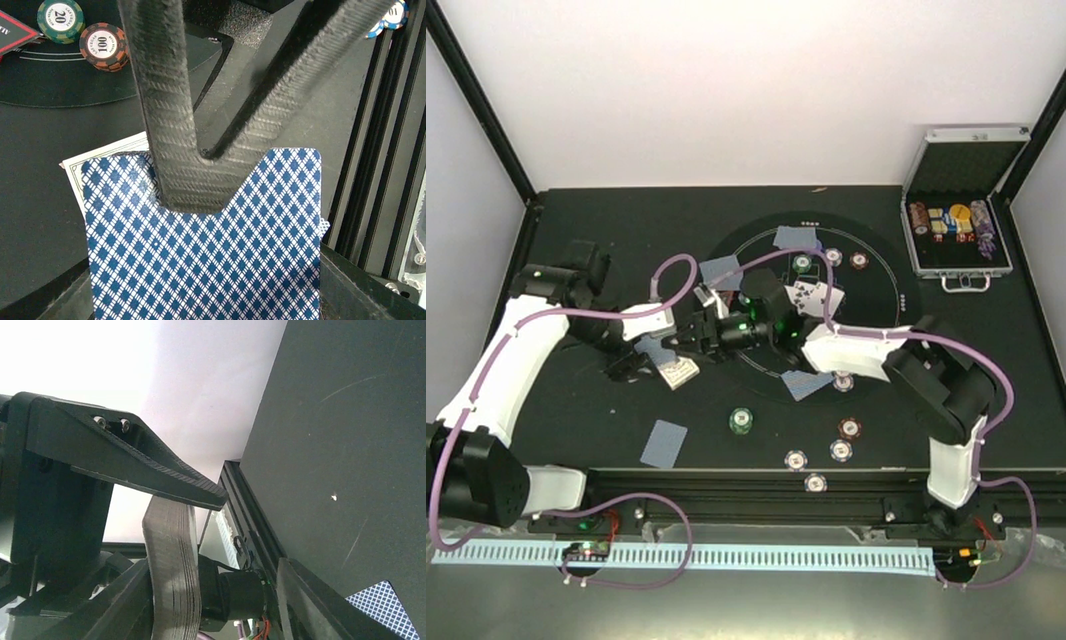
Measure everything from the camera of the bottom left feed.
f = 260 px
Q: Is the card located at (386, 606) within a radius of 100 mm around the gripper fingertips?
[1] Yes
[2] No
A: [2] No
